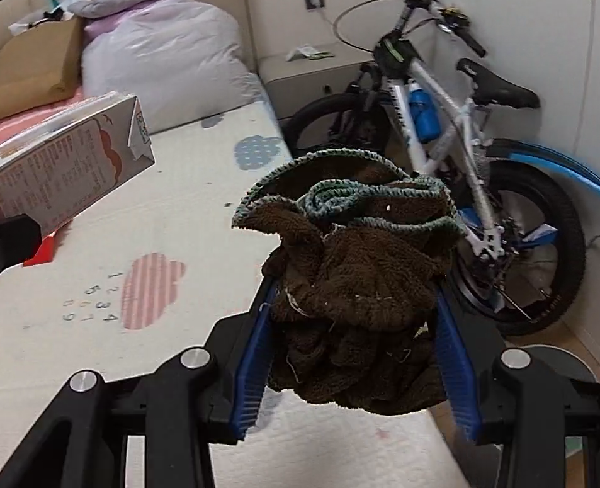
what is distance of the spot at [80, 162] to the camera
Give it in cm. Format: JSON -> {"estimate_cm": 14.3}
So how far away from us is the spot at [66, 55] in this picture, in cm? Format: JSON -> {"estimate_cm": 87.4}
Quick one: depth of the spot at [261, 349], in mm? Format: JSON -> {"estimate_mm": 93}
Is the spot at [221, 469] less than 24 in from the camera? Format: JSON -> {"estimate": true}
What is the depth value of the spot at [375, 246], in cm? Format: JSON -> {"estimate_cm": 10.1}
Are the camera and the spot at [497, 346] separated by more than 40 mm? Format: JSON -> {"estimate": true}
